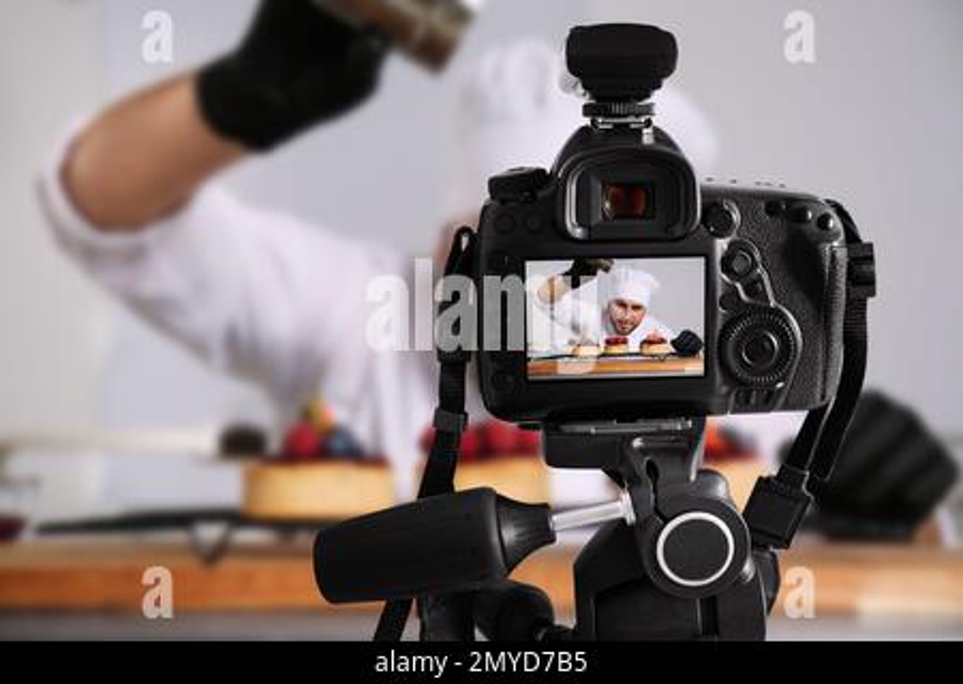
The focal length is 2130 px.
1. Does the chef's hat seen at x=538, y=120 lie farther from the camera than the surface at x=236, y=402?
A: No
B: Yes
A
2. How far is the white chef jacket seen at x=274, y=311 from me, looking through this camera?
A: 1.15m
B: 4.65m
C: 9.32m
D: 2.32m
D
3. Guess how far the tripod seen at x=615, y=573 is from the lens.
A: 0.53m
B: 0.94m
B
4. From the viewpoint of this shot, is the surface at x=150, y=351 under 4.8m away?
A: Yes
B: No
A
5. As seen in the photo, which lies farther from the camera: the surface at x=200, y=33 or the surface at x=679, y=488?
A: the surface at x=200, y=33
B: the surface at x=679, y=488
A
6. Distance of the surface at x=200, y=33 relative to the white chef jacket seen at x=274, y=311?
A: 0.31m
B: 0.65m
C: 1.33m
A
